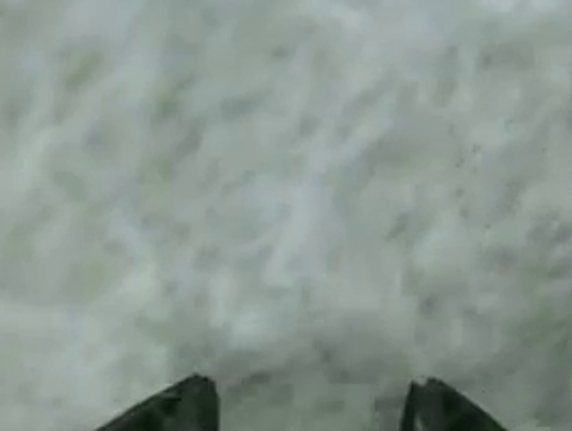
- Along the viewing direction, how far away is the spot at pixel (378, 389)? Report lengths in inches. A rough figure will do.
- 5 inches
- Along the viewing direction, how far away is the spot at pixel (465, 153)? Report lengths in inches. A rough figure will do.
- 5 inches
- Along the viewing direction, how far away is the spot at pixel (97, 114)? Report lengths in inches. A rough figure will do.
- 5 inches
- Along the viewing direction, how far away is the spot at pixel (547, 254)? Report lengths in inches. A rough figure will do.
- 5 inches
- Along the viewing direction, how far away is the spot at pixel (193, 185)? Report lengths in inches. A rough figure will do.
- 5 inches
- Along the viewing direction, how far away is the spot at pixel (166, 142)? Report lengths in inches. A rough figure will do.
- 5 inches
